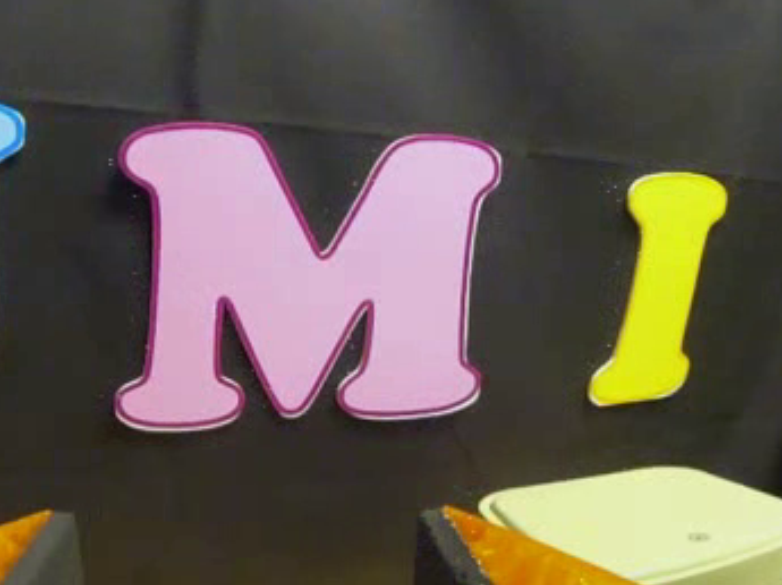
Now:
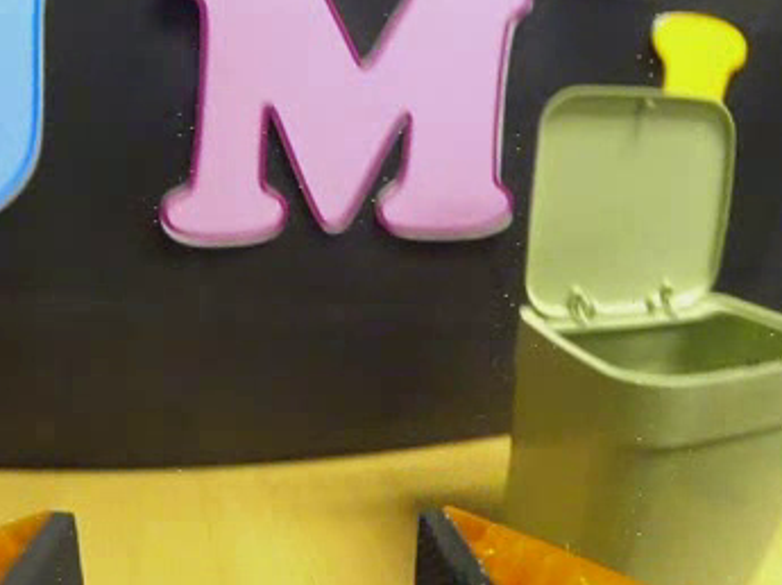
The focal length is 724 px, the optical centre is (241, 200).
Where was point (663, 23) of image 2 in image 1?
[638, 185]
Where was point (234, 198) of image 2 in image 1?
[189, 387]
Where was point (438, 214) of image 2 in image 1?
[402, 395]
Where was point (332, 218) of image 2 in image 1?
[290, 405]
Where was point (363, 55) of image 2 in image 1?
[322, 244]
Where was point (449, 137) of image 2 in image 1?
[413, 322]
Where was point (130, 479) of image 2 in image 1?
out of view
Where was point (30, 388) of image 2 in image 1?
out of view
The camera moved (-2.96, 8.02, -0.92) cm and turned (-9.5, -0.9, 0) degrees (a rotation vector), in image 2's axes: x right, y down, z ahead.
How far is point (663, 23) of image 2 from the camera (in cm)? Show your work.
In image 1: (638, 185)
Lens distortion: too large to triangulate
Depth by eye ≈ 68.1 cm
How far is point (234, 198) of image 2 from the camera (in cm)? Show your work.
In image 1: (189, 387)
Lens distortion: too large to triangulate
Depth by eye ≈ 64.6 cm
